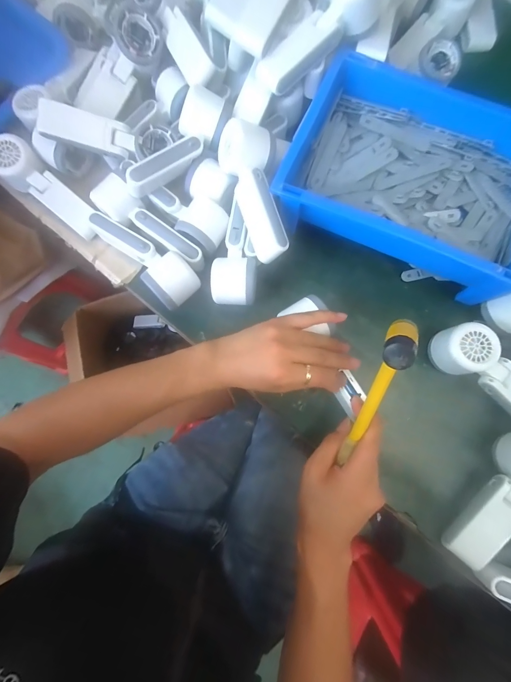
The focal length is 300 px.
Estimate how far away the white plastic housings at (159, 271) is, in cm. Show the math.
Edges: (94, 211), (182, 304)
Real size ≈ 16.8 cm
Apparent size = √((182 - 94)² + (304 - 211)²) = 128 px
Distance from the camera = focal length × real size / apparent size = 300 × 16.8 / 128 = 39.4 cm
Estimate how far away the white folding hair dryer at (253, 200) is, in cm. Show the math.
Edges: (244, 120), (261, 263)
Real size ≈ 16.9 cm
Apparent size = √((261 - 244)² + (263 - 120)²) = 144 px
Distance from the camera = focal length × real size / apparent size = 300 × 16.9 / 144 = 35.2 cm
